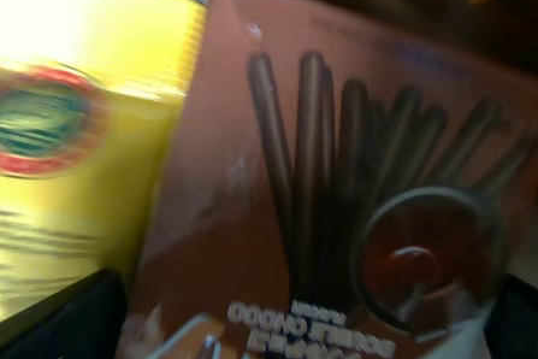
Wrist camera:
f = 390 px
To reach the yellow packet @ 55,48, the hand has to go left.
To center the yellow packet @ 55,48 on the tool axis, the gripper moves 2.1 inches left and 2.2 inches up.
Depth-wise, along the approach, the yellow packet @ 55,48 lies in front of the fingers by 0.6 inches.
